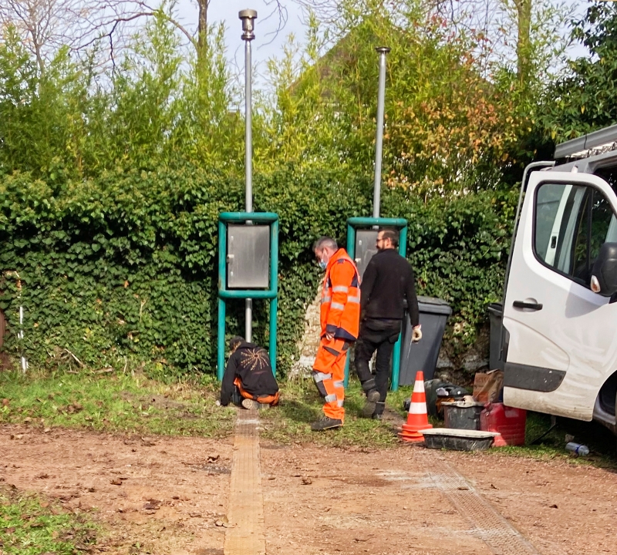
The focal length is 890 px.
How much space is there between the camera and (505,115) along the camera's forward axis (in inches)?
484

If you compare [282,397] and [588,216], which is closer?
[588,216]

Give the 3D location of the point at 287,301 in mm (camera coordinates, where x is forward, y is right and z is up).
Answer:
(11047, -262, -290)

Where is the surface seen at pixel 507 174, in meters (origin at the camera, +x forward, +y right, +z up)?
(12.56, 2.79, 1.45)

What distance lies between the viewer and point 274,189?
432 inches

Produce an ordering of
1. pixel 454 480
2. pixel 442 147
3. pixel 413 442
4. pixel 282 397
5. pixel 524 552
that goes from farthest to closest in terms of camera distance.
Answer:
pixel 442 147
pixel 282 397
pixel 413 442
pixel 454 480
pixel 524 552

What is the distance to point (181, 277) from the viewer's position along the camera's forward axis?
11.0m

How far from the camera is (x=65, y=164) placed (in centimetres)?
1203

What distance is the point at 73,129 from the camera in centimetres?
1273

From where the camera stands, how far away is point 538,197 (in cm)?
740

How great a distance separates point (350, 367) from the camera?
11.2 m

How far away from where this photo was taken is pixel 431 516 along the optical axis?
17.5 feet

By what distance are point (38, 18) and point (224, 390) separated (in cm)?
1589

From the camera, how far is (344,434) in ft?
26.9

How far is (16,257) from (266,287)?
3.02 metres

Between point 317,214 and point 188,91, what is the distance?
3668 millimetres

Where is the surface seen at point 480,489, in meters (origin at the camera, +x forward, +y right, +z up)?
(6.02, 1.15, -1.43)

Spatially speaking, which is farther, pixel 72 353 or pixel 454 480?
pixel 72 353

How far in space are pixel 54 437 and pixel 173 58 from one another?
7285mm

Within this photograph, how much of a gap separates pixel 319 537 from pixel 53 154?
29.8ft

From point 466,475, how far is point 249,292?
4495 millimetres

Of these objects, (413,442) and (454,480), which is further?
(413,442)

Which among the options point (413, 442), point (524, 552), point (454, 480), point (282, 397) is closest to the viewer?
point (524, 552)
